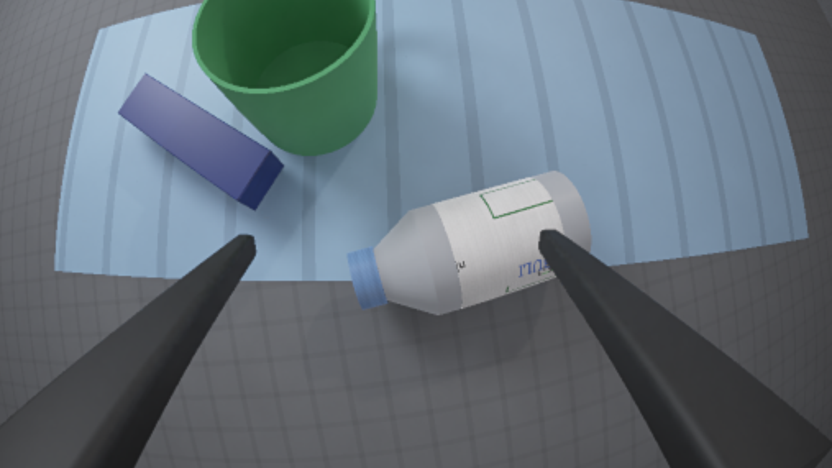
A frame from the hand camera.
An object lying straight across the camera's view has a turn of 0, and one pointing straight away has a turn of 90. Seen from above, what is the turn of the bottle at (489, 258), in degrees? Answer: 16°
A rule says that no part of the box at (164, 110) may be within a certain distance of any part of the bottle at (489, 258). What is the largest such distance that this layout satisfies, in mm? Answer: 66mm
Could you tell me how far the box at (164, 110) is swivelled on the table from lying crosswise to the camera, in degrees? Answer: 31°
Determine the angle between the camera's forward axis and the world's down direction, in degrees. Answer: 8°
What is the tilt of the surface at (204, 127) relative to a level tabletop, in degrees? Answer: 0°
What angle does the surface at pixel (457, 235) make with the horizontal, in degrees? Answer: 14°
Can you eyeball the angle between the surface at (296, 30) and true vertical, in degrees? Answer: 3°
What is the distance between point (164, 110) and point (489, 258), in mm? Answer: 208mm
